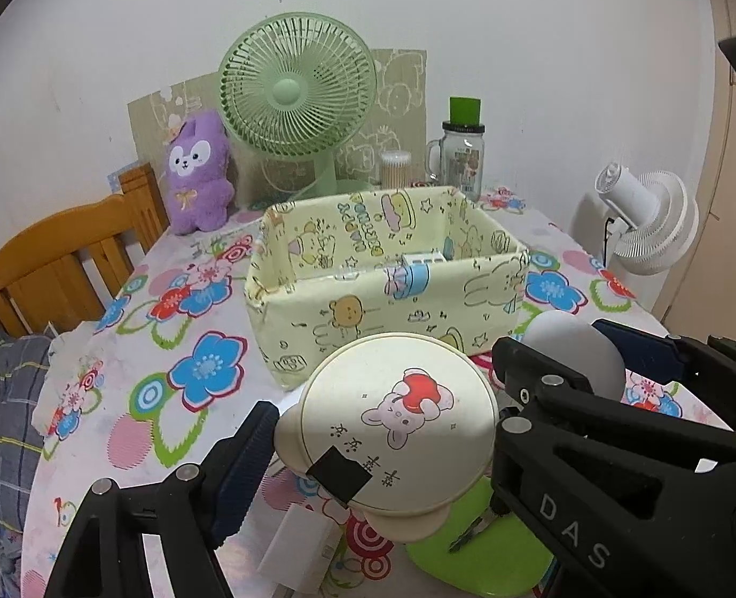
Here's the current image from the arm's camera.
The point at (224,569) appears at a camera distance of 13.7 cm.
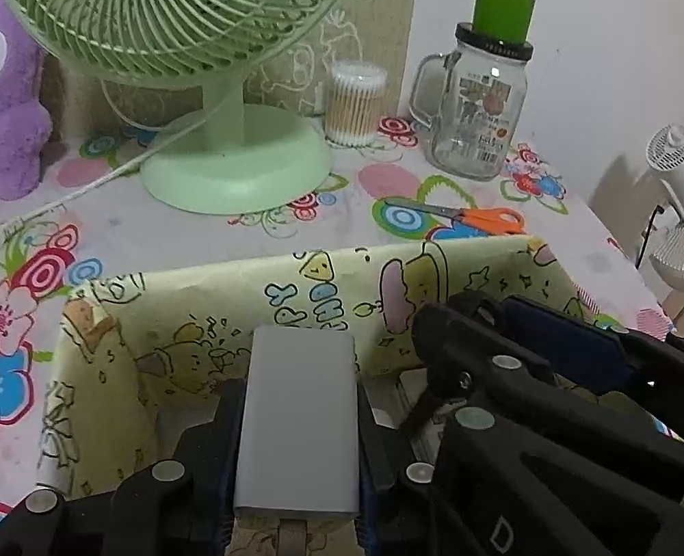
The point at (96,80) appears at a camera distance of 35.0 cm.
